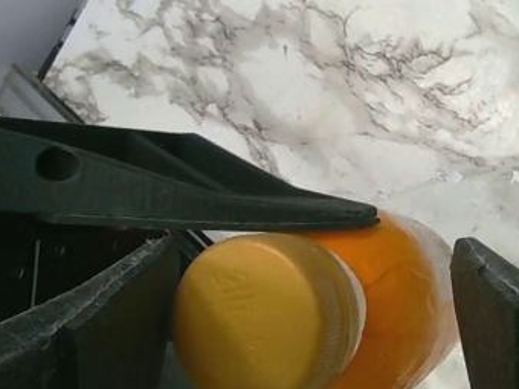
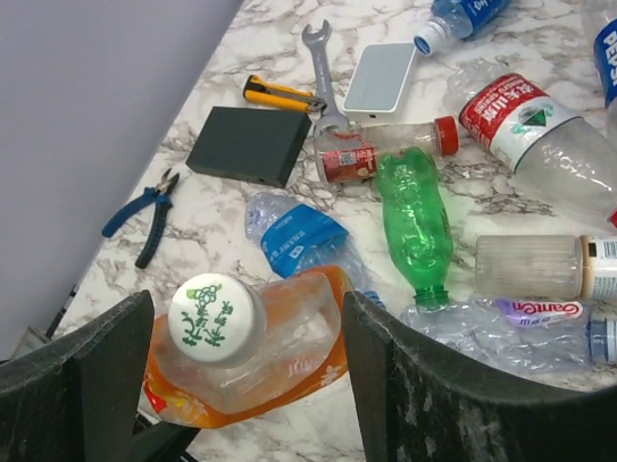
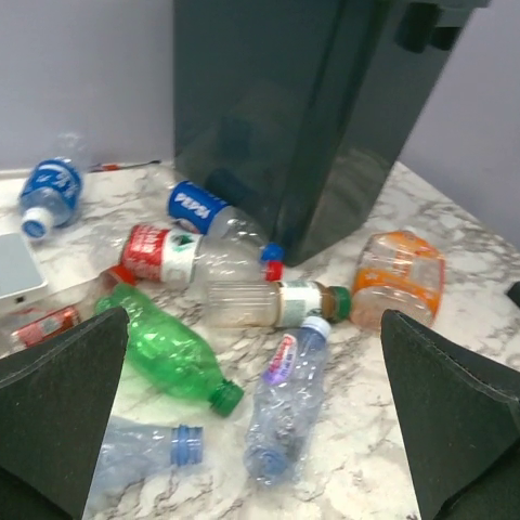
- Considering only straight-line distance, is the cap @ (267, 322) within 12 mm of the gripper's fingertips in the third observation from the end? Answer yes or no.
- no
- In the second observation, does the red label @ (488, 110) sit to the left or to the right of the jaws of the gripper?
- right
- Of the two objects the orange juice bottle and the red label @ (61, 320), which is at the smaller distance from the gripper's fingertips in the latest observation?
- the red label
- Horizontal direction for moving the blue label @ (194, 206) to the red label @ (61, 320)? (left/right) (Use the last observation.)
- left
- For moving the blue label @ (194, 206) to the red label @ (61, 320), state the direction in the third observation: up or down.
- down
